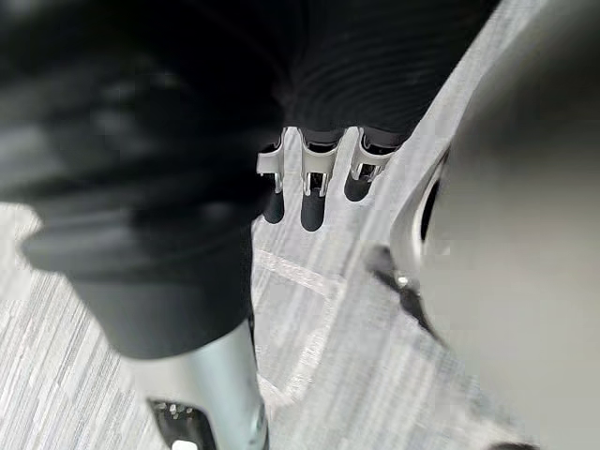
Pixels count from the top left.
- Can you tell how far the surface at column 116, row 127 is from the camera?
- Somewhere near 0.042 meters.
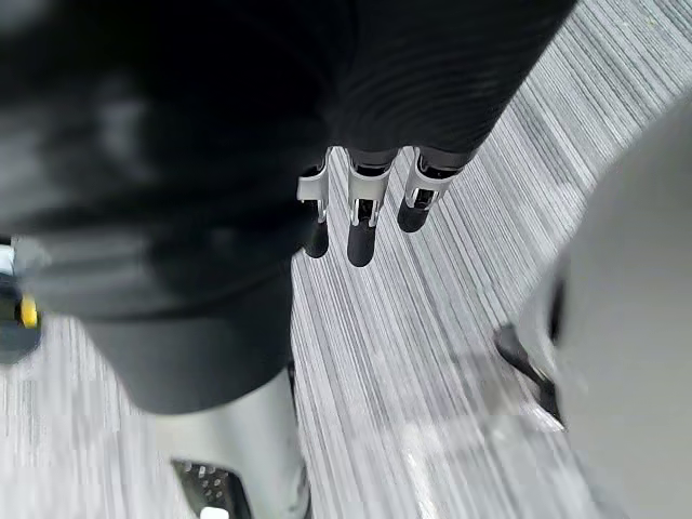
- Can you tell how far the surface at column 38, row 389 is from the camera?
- Somewhere near 1.142 meters.
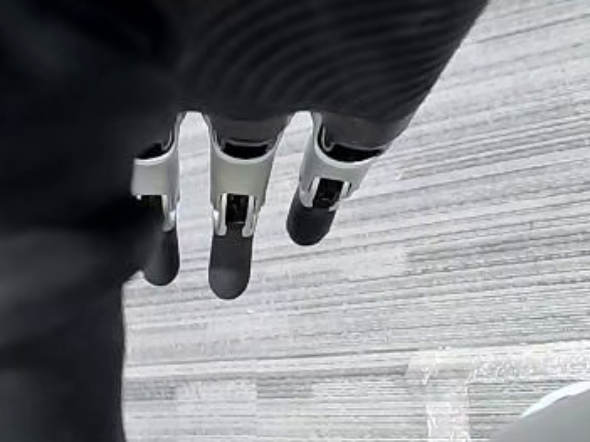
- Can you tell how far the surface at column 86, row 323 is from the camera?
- Somewhere near 0.051 meters.
